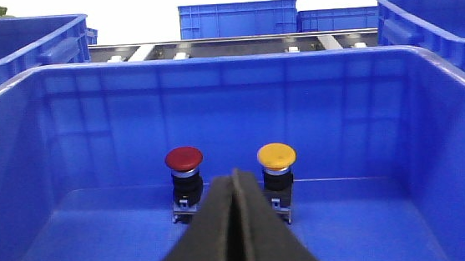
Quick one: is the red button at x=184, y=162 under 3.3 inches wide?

Yes.

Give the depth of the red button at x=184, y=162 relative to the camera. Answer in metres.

0.421

